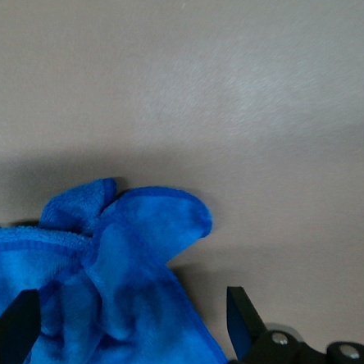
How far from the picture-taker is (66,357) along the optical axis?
0.493 ft

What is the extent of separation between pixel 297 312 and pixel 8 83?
0.208m

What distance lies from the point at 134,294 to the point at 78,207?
0.054 meters

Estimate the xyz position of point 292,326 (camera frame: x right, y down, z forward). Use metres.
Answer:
(0.065, 0.085, 0.193)

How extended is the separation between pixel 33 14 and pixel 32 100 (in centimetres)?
4.5

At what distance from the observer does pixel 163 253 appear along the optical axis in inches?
6.79

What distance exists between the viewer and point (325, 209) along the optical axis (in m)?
0.184

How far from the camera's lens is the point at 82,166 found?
0.562ft

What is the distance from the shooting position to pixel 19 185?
17.0 centimetres

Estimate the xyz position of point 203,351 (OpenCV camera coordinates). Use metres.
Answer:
(0.011, 0.092, 0.175)

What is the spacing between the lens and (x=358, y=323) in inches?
7.69

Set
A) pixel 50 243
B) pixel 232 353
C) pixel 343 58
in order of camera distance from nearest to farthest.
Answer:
pixel 50 243, pixel 343 58, pixel 232 353

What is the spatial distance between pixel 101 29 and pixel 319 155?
0.444 ft

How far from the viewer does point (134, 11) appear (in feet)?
0.531

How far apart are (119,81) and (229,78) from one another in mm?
58

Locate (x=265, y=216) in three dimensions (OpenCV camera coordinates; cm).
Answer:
(4.6, 1.9, 18.2)

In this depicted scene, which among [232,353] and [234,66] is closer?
[234,66]

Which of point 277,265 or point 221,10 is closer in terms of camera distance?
point 221,10

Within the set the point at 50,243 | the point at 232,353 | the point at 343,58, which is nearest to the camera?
the point at 50,243

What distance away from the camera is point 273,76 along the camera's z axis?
6.76 inches

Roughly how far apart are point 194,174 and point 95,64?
79 millimetres

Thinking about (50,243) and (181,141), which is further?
(181,141)

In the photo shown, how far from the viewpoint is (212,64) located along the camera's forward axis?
16.9cm
